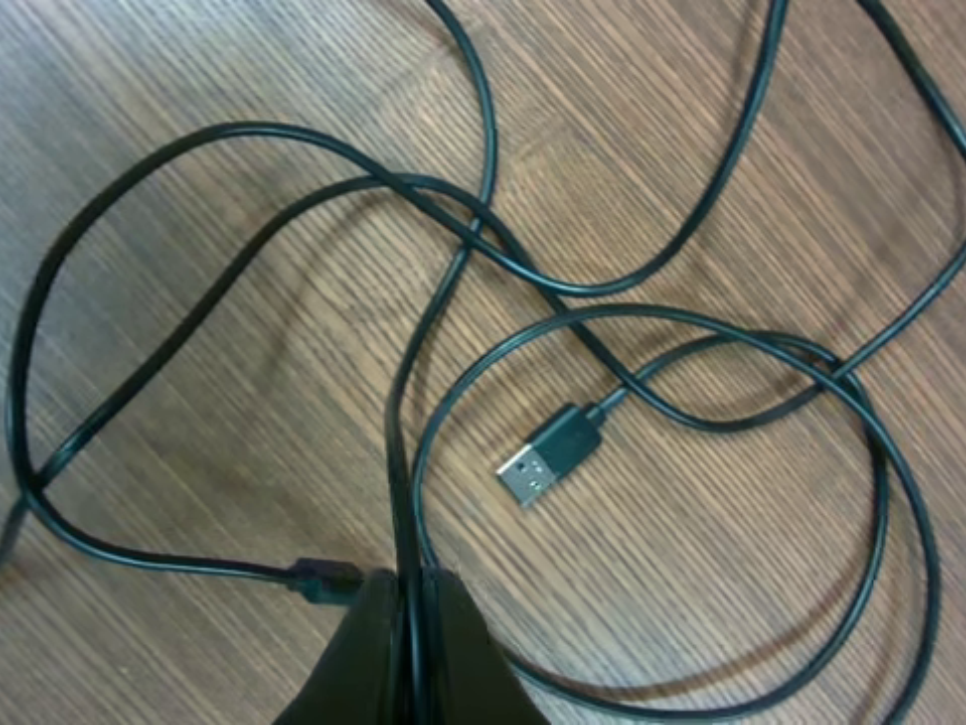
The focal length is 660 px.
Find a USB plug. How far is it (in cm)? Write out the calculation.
Pixel: (550, 462)
Endpoints: (508, 491), (606, 407)
Size in the image = √((606 - 508)² + (491 - 407)²) = 129 px
Real size ≈ 3.7 cm
Distance = focal length · real size / size in the image = 660 · 3.7 / 129 = 18.9 cm
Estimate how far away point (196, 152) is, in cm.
17.6
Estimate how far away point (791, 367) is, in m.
0.196
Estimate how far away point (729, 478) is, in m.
0.192
